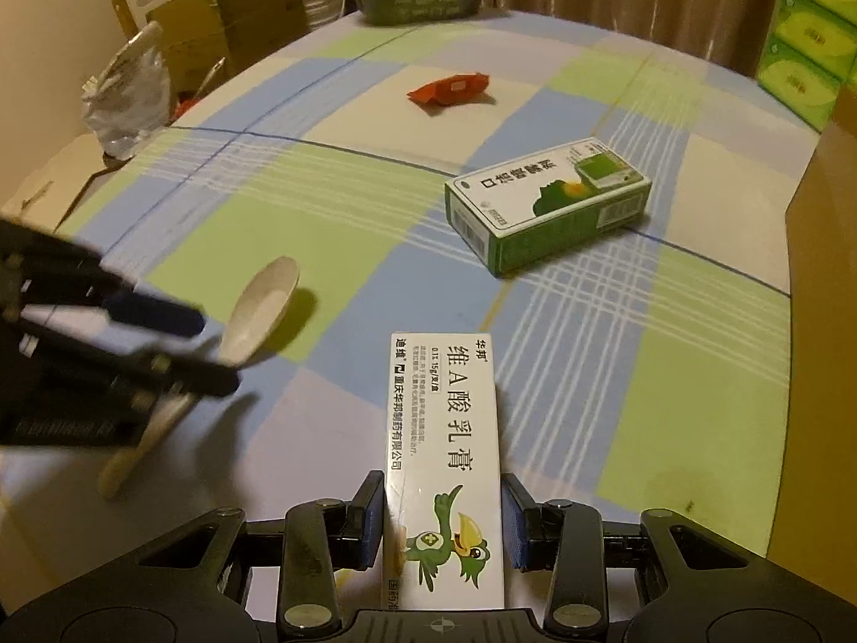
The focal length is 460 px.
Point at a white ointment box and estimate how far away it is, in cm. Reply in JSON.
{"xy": [443, 440], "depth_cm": 13.9}
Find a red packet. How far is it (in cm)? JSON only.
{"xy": [449, 88], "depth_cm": 33.1}
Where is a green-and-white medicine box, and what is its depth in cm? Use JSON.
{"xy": [547, 200], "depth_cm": 22.9}
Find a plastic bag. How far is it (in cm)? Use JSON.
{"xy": [130, 102], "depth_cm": 77.9}
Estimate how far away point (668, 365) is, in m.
0.207
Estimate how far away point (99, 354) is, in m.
0.117
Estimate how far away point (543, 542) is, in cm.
9.5
